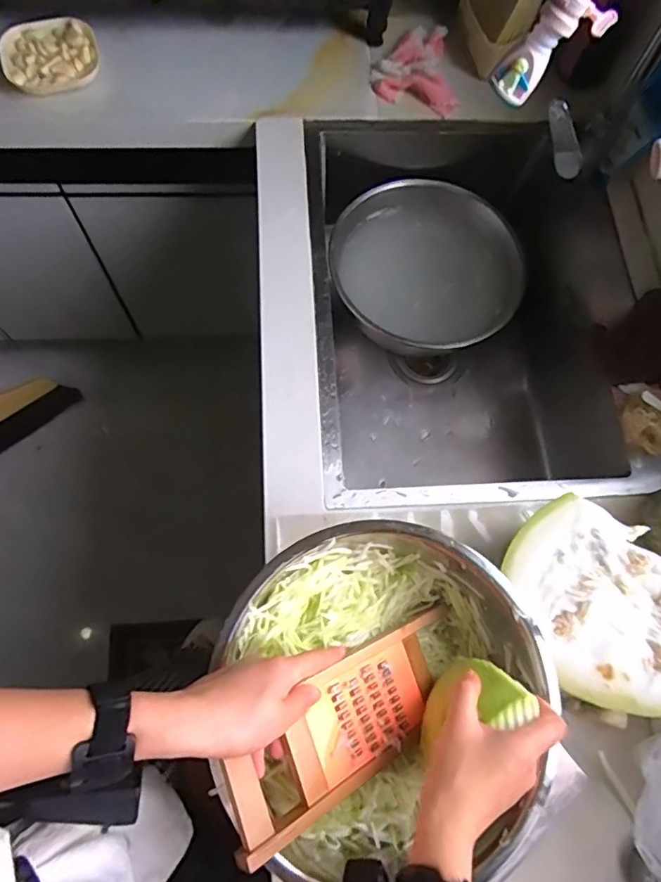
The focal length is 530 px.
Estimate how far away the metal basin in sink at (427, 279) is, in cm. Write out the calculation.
Edge pixels: (329, 269), (526, 269)
Physical size ≈ 32.9 cm
Size in pixels = 526 − 329 = 197 px
Depth = focal length × physical size / size in pixels = 530 × 32.9 / 197 = 88.5 cm
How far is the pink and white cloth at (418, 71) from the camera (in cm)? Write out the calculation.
Edge pixels: (440, 25), (440, 117)
Physical size ≈ 14.6 cm
Size in pixels = 117 − 25 = 92 px
Depth = focal length × physical size / size in pixels = 530 × 14.6 / 92 = 84.1 cm
